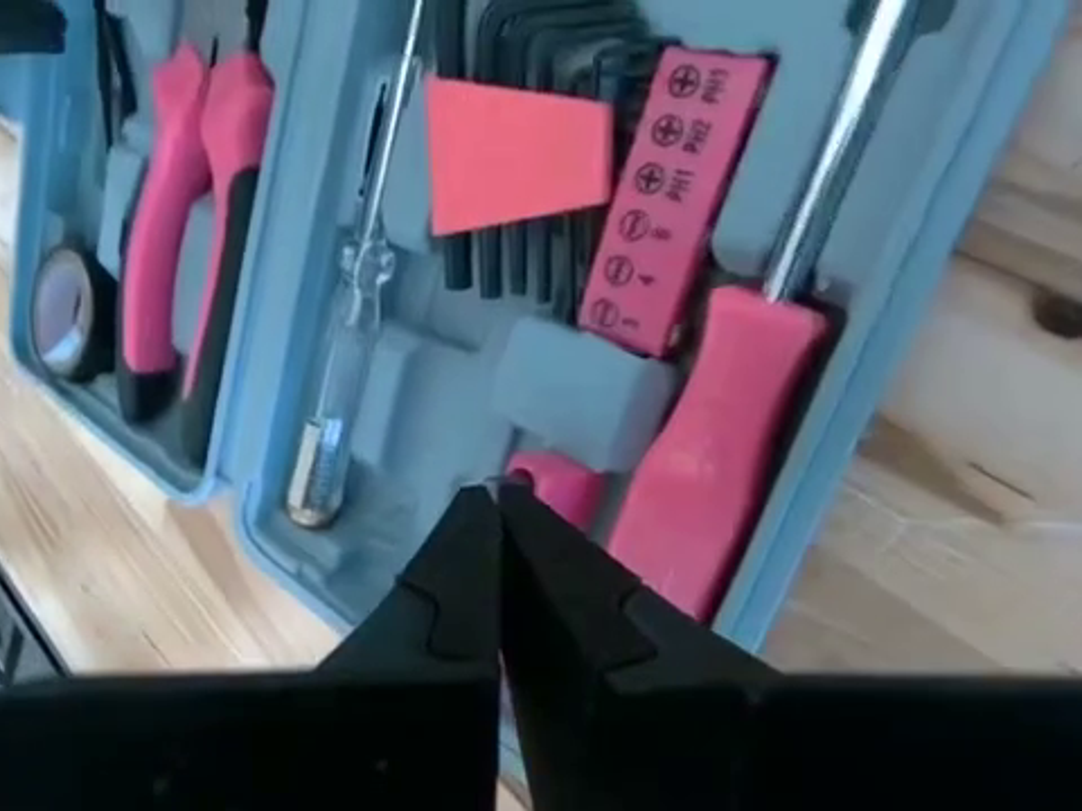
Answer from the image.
Between the pink bit holder at [668, 190] and the pink-handled screwdriver at [713, 429], how far is it, in m? Leave out the unit.
0.040
Determine the physical width of the pink bit holder. (in m) Leave out the unit.
0.017
How much does the pink bit holder measure along its longest side, in m? Leave out the unit.
0.048
